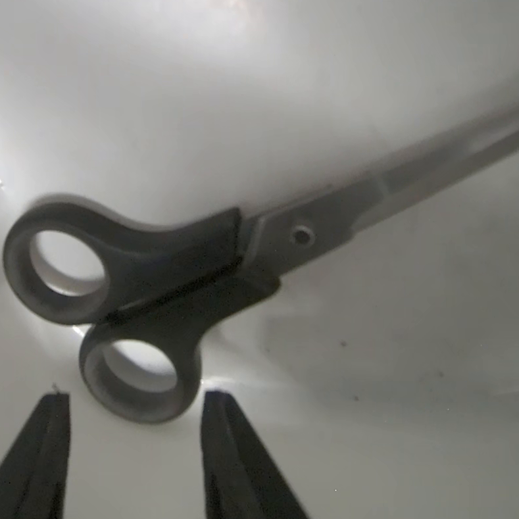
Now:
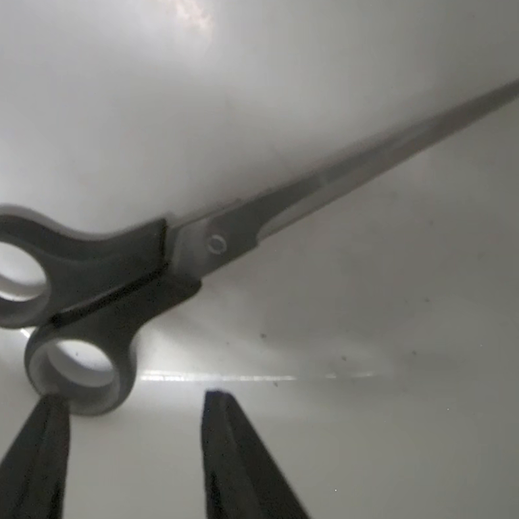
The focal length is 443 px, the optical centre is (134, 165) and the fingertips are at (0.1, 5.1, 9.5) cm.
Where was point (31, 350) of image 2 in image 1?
[86, 350]
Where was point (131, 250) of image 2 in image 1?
[199, 242]
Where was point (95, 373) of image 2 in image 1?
[156, 377]
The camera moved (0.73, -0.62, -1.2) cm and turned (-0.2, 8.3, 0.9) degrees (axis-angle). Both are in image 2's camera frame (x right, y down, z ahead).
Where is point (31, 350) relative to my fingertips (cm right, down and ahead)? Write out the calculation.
In image 1: (86, 350)
Lens distortion: small
Corrected for the turn = (86, 350) rotated by (0.2, -8.3, -0.9) degrees = (23, 354)
Disparity in x = 23 − 31 = -8 px, too small to triangulate
Depth by eye ≈ 13.4 cm
Right of the camera ≈ -3.1 cm
Down from the camera ≈ 5.2 cm
From the fingertips = (right, down, depth) − fingertips = (-3.1, 5.2, 13.4) − (0.1, 5.1, 9.5) = (-3.2, 0.1, 3.9) cm
Between the fingers? no
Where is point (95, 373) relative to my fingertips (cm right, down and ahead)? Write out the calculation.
In image 1: (156, 377)
Lens distortion: small
Corrected for the turn = (156, 377) rotated by (0.2, -8.3, -0.9) degrees = (95, 376)
Disparity in y = 376 − 373 = 3 px, too small to triangulate
Depth by eye ≈ 14.0 cm
Right of the camera ≈ -1.2 cm
Down from the camera ≈ 6.2 cm
From the fingertips = (right, down, depth) − fingertips = (-1.2, 6.2, 14.0) − (0.1, 5.1, 9.5) = (-1.3, 1.1, 4.5) cm
Between the fingers? no
